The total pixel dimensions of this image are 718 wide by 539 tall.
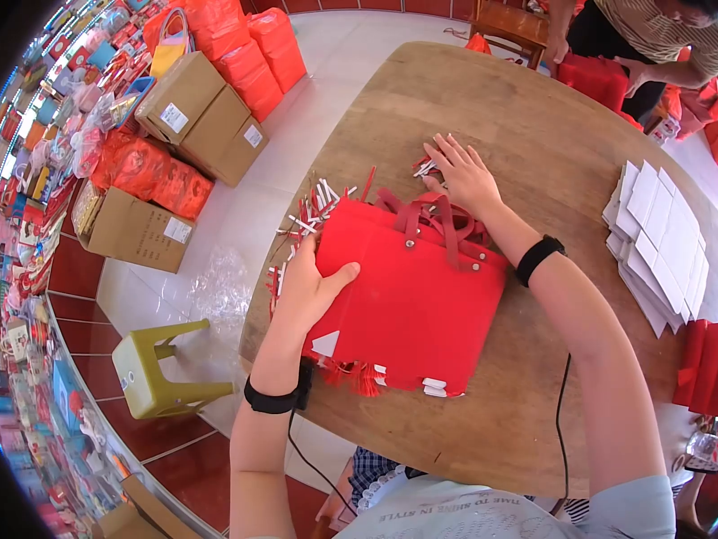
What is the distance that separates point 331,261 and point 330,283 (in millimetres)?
41

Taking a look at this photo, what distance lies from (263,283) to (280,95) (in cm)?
147.3

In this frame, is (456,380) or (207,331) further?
(207,331)

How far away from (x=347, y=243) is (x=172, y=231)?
4.294 feet

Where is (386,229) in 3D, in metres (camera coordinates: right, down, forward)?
(0.031, -0.047, 0.317)

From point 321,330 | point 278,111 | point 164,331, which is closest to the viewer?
point 321,330

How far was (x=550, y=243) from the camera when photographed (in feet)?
0.84

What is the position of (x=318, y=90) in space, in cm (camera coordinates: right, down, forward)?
(-29.3, -117.1, 153.2)

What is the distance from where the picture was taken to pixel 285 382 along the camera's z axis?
27.4 centimetres

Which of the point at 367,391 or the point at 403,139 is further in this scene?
the point at 403,139

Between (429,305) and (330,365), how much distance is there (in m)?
0.15

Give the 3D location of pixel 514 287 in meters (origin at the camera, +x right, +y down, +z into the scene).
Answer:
(0.206, 0.023, 0.326)

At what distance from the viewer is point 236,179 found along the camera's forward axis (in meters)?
1.30

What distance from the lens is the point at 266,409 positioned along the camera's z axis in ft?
0.87

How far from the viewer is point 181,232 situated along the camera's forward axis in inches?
49.19

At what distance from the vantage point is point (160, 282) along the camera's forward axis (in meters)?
2.65

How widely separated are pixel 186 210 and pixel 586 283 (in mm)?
1594

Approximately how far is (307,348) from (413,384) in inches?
5.64

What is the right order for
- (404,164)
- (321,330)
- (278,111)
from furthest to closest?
1. (278,111)
2. (404,164)
3. (321,330)

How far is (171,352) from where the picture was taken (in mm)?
1220

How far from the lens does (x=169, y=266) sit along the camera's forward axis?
1.24 meters

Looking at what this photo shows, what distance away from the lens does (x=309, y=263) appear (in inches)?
11.52

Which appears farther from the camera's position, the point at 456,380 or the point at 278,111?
the point at 278,111
